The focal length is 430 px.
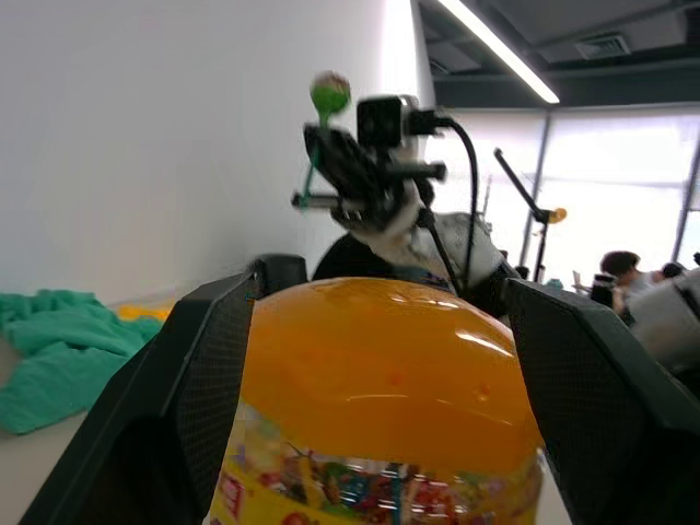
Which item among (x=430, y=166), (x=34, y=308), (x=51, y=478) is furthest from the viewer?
(x=34, y=308)

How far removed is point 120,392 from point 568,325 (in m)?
0.072

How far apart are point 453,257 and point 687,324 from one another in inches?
7.65

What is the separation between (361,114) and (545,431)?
1.083 ft

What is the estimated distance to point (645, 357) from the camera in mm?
64

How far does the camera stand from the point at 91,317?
21.26 inches

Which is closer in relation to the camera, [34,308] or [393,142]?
[393,142]

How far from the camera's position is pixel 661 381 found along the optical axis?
0.060 meters

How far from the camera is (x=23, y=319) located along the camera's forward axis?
1.800ft

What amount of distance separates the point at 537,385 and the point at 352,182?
0.826ft

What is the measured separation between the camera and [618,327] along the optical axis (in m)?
0.069

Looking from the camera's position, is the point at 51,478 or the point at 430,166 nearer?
the point at 51,478

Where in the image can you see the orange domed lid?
(387, 360)

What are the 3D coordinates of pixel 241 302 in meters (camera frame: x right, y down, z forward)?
(-0.022, 0.008, 0.090)

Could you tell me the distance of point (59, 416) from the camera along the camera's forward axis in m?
0.406

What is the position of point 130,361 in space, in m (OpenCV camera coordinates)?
(-0.033, 0.015, 0.065)

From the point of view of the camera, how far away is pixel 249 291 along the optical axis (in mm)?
98

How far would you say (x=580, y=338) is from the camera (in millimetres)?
71
